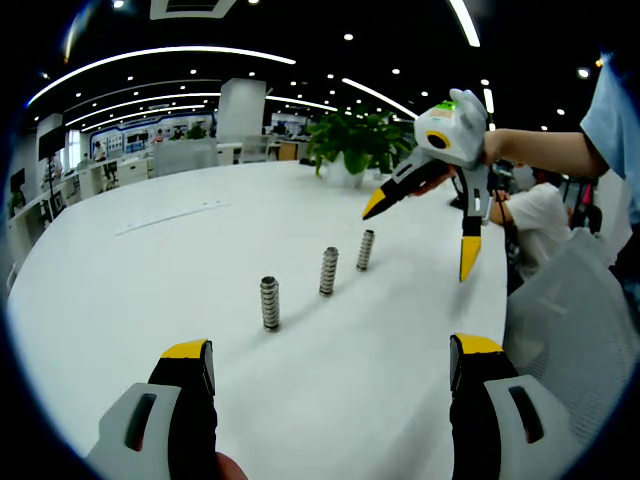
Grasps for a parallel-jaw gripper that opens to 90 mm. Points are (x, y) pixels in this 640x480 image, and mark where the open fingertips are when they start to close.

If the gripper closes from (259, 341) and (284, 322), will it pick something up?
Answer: No

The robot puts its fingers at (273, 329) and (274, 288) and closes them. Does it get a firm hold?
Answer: Yes

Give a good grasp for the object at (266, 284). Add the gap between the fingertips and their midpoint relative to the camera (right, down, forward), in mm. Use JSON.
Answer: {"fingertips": [[256, 288], [288, 329]], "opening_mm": 58, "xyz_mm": [-51, 56, 176]}

